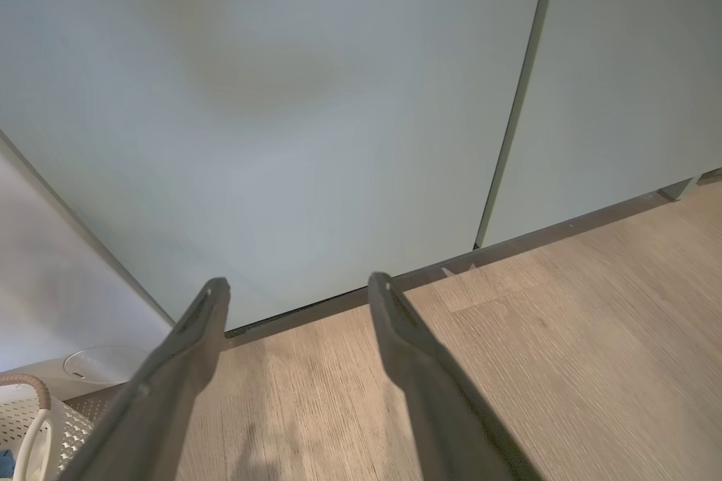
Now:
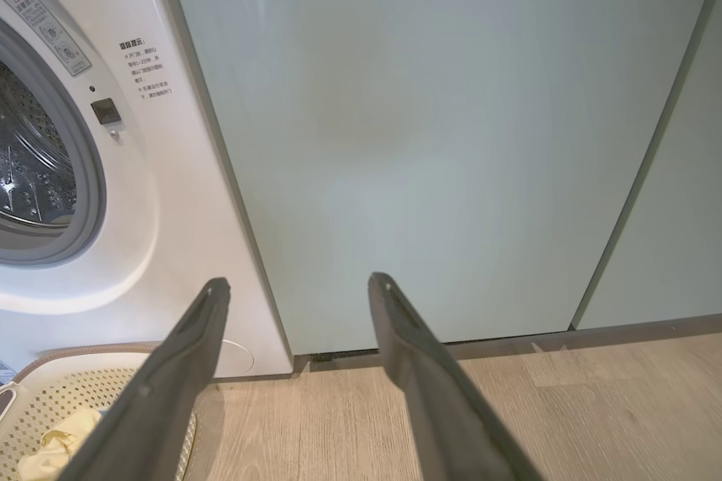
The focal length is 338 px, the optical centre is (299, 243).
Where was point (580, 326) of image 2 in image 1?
[484, 243]
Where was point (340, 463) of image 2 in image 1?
[268, 441]
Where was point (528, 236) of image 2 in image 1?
[417, 161]
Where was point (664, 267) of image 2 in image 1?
[559, 170]
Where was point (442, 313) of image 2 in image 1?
[344, 262]
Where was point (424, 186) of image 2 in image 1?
[282, 119]
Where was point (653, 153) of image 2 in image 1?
[539, 40]
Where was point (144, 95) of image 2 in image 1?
out of view
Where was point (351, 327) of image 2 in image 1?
[250, 299]
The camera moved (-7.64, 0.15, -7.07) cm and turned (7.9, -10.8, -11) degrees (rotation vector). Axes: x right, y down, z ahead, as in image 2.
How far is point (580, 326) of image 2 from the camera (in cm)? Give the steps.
Match in image 1: (484, 243)
Lens distortion: too large to triangulate
Depth ≈ 48.3 cm
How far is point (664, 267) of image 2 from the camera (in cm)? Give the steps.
Match in image 1: (559, 170)
Lens distortion: too large to triangulate
Depth ≈ 40.6 cm
